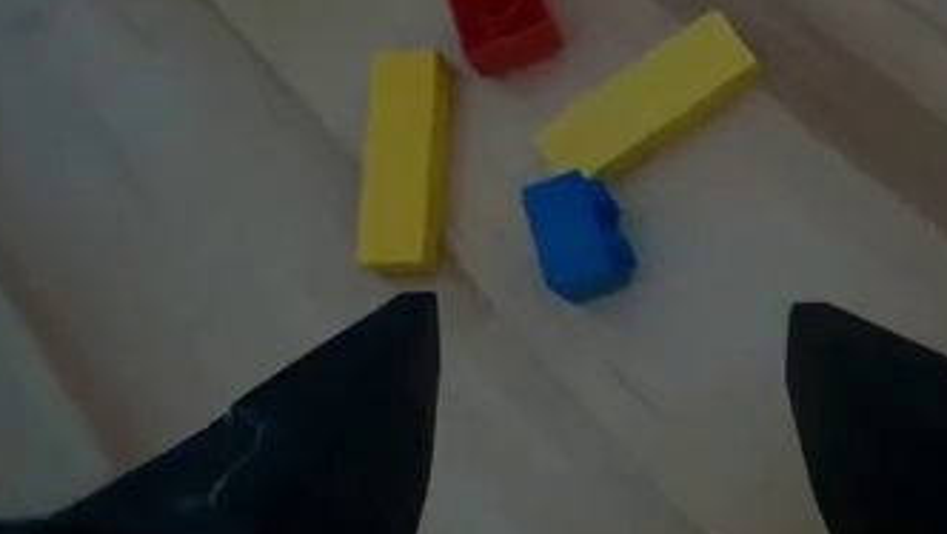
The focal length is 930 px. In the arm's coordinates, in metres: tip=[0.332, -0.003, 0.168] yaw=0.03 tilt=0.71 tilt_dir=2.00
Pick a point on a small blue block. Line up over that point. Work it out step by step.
Small blue block: at (580, 232)
Going straight down, the gripper lands at: (770, 396)
Offset right in the picture ≈ -0.048 m
Offset up in the picture ≈ 0.045 m
Picture right, in the arm's axes = (cos(yaw), sin(yaw)) = (cos(0.03), sin(0.03)) = (1.000, 0.030)
Picture up, in the arm's axes = (-sin(yaw), cos(yaw)) = (-0.030, 1.000)
Move = offset right * picture right + offset up * picture up = -0.048 * (1.000, 0.030) + 0.045 * (-0.030, 1.000) = (-0.049, 0.044) m
Target = tip + move = (0.332, -0.003) + (-0.049, 0.044) = (0.283, 0.041) m
Length of the move = sqrt((-0.049)^2 + 0.044^2) = 0.066 m
Lined up already (within 0.02 m)? 0.066 >= 0.02, so no
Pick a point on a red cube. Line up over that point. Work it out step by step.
Red cube: at (506, 7)
Going straight down, the gripper lands at: (770, 396)
Offset right in the picture ≈ -0.076 m
Offset up in the picture ≈ 0.127 m
Picture right, in the arm's axes = (cos(yaw), sin(yaw)) = (cos(0.03), sin(0.03)) = (1.000, 0.030)
Picture up, in the arm's axes = (-sin(yaw), cos(yaw)) = (-0.030, 1.000)
Move = offset right * picture right + offset up * picture up = -0.076 * (1.000, 0.030) + 0.127 * (-0.030, 1.000) = (-0.080, 0.125) m
Target = tip + move = (0.332, -0.003) + (-0.080, 0.125) = (0.252, 0.122) m
Length of the move = sqrt((-0.080)^2 + 0.125^2) = 0.148 m
Lined up already (within 0.02 m)? 0.148 >= 0.02, so no
